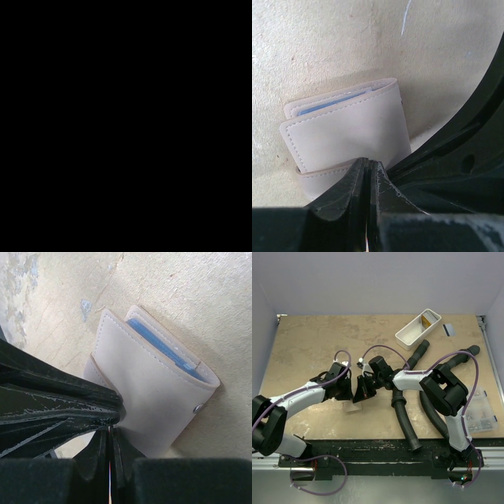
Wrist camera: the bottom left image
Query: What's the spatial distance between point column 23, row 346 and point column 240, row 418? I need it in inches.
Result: 11.4
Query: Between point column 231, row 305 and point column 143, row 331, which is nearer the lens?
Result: point column 231, row 305
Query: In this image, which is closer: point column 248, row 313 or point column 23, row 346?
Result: point column 248, row 313
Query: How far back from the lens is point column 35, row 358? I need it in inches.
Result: 4.2
